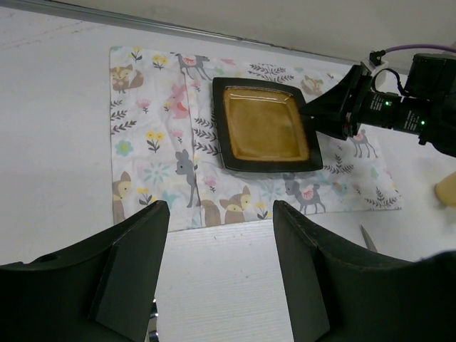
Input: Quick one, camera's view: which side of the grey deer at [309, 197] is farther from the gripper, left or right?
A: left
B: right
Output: B: right
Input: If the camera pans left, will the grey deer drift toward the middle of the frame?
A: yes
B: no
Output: B: no
